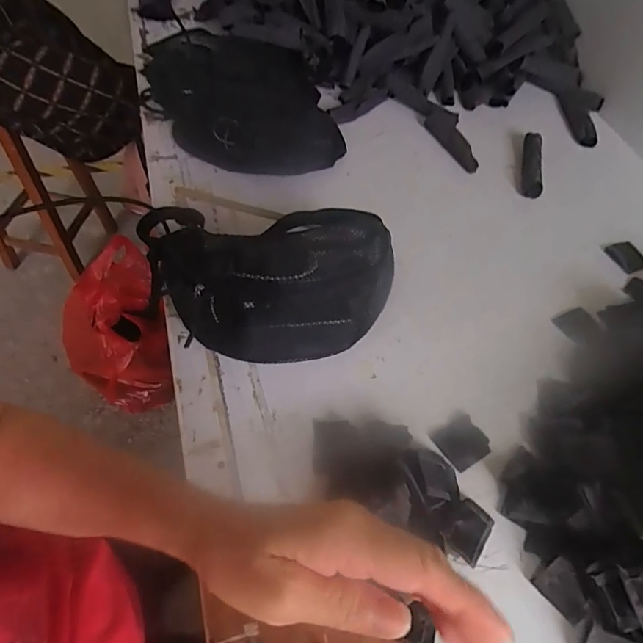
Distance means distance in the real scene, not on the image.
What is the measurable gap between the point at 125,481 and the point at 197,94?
2.405 ft

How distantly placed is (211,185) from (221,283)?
0.320 m

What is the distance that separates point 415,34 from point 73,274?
1.279 meters

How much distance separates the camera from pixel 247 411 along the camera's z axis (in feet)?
1.569

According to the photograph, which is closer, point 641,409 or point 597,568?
point 597,568

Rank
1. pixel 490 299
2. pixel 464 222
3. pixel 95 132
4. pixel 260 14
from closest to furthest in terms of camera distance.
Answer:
pixel 490 299, pixel 464 222, pixel 260 14, pixel 95 132

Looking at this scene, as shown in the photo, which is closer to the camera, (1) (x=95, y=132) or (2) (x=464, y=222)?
(2) (x=464, y=222)

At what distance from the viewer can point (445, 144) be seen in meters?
0.822

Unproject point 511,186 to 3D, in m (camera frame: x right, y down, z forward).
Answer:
(0.312, -0.218, 0.779)

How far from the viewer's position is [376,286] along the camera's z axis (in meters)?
0.502

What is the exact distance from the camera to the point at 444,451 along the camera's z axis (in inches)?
18.77

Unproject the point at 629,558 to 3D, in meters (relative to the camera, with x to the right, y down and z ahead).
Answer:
(0.266, 0.208, 0.386)

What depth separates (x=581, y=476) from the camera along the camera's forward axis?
1.477ft

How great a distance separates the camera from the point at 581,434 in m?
0.484

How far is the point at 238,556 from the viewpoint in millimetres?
178

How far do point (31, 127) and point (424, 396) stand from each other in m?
1.183

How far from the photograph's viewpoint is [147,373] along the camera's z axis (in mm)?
1222

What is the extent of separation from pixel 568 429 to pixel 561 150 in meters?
0.568

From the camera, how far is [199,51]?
0.886m

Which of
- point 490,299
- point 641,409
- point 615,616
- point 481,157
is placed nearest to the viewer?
point 615,616

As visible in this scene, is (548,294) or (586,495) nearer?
(586,495)

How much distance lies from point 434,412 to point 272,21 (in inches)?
30.96

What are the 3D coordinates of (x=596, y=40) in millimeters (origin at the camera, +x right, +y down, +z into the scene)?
(617, -629, 1106)
